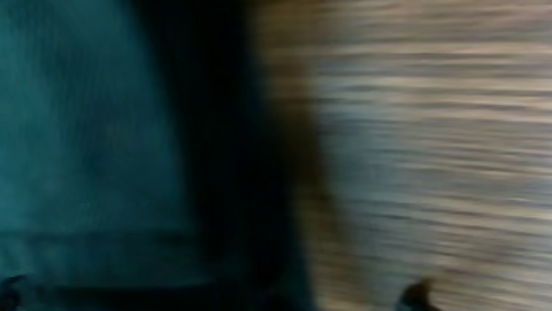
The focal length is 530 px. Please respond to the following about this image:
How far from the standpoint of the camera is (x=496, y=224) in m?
0.08

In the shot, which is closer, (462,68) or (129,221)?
(462,68)

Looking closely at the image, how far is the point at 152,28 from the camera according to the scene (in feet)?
0.25

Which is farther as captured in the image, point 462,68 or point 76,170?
point 76,170

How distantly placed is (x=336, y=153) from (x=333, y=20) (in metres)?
0.02

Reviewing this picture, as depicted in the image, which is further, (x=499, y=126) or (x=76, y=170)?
(x=76, y=170)

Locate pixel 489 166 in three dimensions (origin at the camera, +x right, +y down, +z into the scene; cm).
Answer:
(3.0, 0.1, 7.8)

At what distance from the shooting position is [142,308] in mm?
114

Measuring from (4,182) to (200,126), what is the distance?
50 millimetres

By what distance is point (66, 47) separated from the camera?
8.0 centimetres

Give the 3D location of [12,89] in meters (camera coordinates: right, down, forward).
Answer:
(-0.047, -0.012, 0.088)

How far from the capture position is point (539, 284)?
0.09 meters

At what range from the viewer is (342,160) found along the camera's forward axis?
0.08 meters

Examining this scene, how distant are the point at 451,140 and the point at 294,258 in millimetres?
37

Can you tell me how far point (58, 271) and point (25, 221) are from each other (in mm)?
14

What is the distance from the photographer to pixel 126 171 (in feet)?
0.31

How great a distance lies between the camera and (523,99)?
7.1cm

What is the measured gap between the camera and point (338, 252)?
9.7 cm

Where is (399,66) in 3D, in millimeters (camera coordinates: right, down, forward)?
(16, -12, 72)

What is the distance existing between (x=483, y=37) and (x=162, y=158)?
0.05m
